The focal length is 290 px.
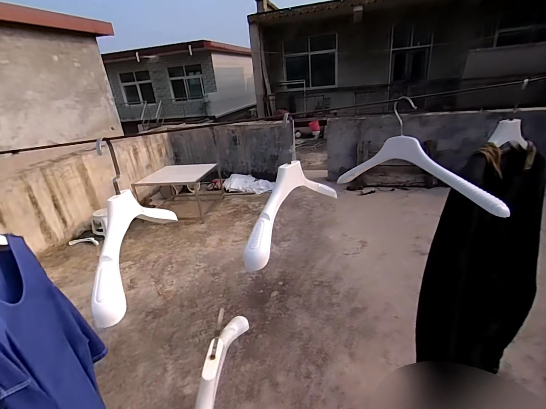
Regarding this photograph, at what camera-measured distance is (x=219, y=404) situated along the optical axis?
60.37 inches

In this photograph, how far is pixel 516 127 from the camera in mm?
666

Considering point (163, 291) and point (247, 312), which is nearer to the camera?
point (247, 312)

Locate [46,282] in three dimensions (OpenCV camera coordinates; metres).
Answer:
(-0.553, 0.190, 0.704)

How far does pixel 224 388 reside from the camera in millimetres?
1618

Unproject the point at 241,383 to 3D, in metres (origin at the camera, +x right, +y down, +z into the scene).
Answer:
(-0.183, 1.027, 1.653)

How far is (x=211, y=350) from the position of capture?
1.466 feet

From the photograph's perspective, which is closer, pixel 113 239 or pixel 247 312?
pixel 113 239

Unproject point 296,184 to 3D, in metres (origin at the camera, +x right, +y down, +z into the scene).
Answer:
(0.049, -0.041, 0.594)

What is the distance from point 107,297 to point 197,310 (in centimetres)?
195.9

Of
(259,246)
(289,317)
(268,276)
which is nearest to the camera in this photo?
(259,246)

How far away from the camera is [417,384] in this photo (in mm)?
1706

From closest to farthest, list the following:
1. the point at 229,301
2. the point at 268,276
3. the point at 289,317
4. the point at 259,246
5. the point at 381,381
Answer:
the point at 259,246
the point at 381,381
the point at 289,317
the point at 229,301
the point at 268,276

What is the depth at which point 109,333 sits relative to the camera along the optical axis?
6.668 feet

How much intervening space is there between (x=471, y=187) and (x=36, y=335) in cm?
85.7

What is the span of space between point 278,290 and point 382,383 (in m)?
0.95

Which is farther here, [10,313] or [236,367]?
[236,367]

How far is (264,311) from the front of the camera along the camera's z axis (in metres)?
2.14

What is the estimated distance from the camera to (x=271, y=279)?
8.202 ft

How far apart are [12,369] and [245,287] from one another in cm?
206.9

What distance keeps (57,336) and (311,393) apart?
1368 mm

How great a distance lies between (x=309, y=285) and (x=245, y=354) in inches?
31.44

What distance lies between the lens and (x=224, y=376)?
1686 mm
